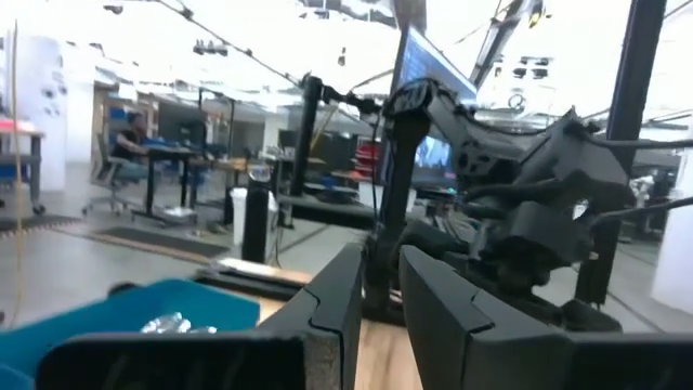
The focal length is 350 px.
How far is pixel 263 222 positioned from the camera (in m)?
1.994

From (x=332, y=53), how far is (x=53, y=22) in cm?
357.0

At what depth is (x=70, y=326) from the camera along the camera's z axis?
0.430m

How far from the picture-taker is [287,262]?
342.8cm

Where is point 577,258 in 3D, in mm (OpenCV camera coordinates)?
(167, 44, 255)

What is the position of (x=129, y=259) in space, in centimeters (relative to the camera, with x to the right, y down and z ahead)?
(-195.0, 54.2, 307.7)

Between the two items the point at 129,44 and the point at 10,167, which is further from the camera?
the point at 129,44

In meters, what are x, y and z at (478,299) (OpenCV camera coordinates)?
(0.026, 0.020, 0.070)

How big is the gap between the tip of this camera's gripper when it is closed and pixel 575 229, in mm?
218

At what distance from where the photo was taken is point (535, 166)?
0.307m

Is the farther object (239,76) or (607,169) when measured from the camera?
(239,76)

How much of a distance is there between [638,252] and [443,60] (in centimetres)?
589.4

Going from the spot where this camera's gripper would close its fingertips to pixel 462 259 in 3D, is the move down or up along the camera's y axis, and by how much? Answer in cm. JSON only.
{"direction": "down", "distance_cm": 3.3}

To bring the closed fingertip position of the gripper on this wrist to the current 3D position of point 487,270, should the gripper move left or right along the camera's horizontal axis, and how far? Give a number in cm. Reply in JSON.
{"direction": "right", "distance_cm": 10.6}

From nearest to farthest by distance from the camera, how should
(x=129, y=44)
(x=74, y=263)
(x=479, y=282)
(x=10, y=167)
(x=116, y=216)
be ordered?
(x=479, y=282) < (x=74, y=263) < (x=10, y=167) < (x=116, y=216) < (x=129, y=44)

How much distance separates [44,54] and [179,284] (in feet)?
18.354

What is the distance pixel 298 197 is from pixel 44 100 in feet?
16.791

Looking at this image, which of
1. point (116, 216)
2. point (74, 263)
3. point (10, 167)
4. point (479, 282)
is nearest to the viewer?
point (479, 282)

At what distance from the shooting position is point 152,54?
4.886m

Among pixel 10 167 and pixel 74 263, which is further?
pixel 10 167

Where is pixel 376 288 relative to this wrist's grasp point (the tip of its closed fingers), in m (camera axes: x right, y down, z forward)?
(0.040, 0.153, 0.556)

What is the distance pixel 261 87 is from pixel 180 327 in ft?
16.178

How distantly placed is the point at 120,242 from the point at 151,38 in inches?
119.32

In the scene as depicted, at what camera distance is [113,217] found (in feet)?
14.085

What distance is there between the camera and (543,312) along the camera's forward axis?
277mm

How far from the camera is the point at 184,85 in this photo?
5.003 m

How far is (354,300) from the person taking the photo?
70 mm
